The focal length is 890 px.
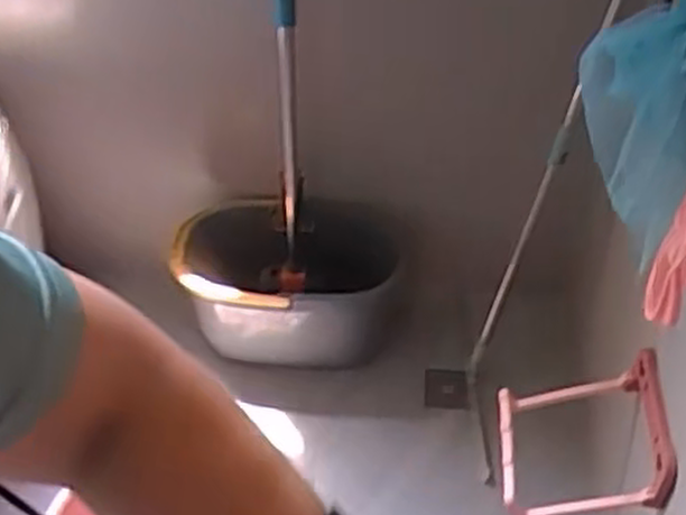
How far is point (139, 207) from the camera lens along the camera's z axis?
173.4 cm

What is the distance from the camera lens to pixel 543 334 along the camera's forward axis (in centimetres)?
166.1

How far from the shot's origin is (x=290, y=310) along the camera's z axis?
62.69 inches

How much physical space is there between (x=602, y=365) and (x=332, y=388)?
0.51m

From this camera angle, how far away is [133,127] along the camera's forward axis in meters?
1.70

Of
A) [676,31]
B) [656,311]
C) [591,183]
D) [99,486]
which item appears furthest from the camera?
[591,183]

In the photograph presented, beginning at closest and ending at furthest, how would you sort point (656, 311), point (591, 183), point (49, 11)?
1. point (656, 311)
2. point (591, 183)
3. point (49, 11)

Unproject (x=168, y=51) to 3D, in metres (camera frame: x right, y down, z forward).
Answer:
(-0.299, -0.355, 1.605)

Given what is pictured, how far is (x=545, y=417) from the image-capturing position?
136.1cm

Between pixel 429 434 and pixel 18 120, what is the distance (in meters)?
0.94

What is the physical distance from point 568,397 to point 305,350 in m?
0.56

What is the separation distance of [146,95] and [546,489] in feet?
3.24

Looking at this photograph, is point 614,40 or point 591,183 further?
point 591,183

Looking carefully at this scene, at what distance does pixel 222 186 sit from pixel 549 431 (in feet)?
2.48

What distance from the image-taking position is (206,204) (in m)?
1.72

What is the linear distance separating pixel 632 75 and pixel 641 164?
8.2 cm

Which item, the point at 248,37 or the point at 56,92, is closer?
the point at 248,37

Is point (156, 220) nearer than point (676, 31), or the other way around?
point (676, 31)

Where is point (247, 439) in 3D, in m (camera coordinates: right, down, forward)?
(-0.043, 0.083, 0.406)

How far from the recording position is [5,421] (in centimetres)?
34.2

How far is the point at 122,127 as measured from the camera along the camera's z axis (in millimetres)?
1703

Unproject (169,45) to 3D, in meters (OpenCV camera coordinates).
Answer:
(-0.295, -0.363, 1.595)

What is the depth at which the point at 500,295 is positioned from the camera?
1.67 m
